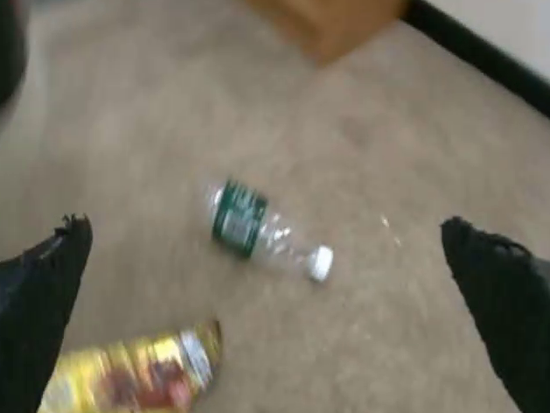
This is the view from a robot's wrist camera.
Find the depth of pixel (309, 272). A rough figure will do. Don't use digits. Fifty-five centimetres
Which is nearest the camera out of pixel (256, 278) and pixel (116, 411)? Pixel (116, 411)
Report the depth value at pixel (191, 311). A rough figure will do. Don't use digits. Forty-nine centimetres
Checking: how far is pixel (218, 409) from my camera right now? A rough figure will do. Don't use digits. Forty-three centimetres
